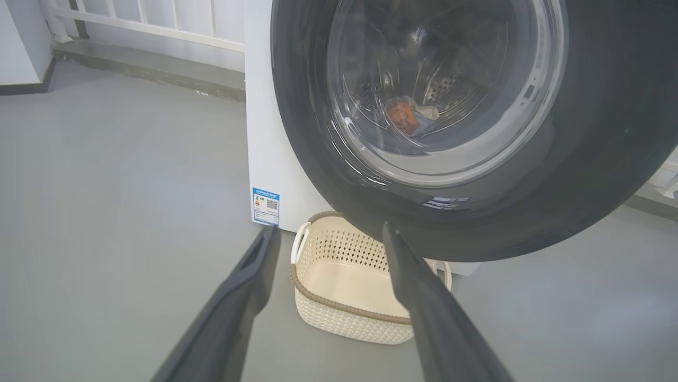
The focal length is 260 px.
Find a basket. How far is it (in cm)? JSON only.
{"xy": [351, 317], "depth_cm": 40.2}
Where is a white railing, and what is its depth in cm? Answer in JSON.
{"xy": [168, 32], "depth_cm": 109.1}
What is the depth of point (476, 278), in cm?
64.3
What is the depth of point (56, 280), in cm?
44.1
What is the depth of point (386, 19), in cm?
38.0
